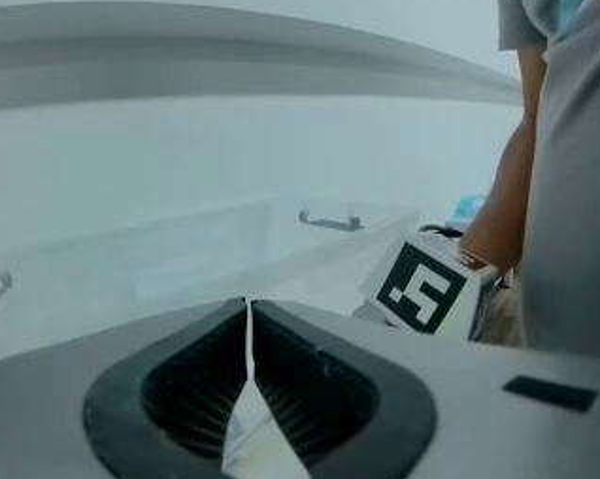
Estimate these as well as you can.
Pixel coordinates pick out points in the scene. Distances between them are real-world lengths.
The direct distance between the point at (x=282, y=357) and the point at (x=63, y=95) works out to 56.9cm.
The direct distance between the point at (x=6, y=189) and the point at (x=195, y=146) works out to 38.7cm.
The direct distance between the point at (x=361, y=146) and the point at (x=70, y=123) works out to 72.7cm.
The point at (x=6, y=189) appears at a camera distance of 35.8cm.
From the lens, the point at (x=282, y=357) is about 9.6cm away.
Subtracting the depth of the point at (x=323, y=342) from that of the point at (x=361, y=146) gives 70.6cm.
Seen from the camera, the point at (x=195, y=146) lies at a depth of 53.1cm.
The z-distance from the camera to the point at (x=70, y=123) is 38.4cm.
